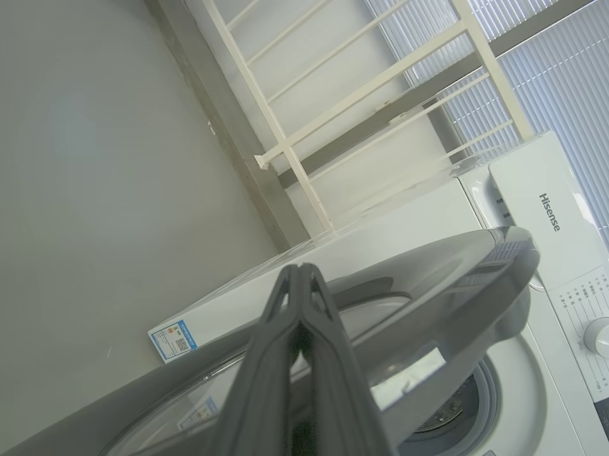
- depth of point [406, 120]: 1.23 metres
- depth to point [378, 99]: 1.24 metres
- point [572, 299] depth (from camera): 0.39 metres
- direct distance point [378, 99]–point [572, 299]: 1.04 metres
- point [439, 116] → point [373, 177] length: 0.33 metres
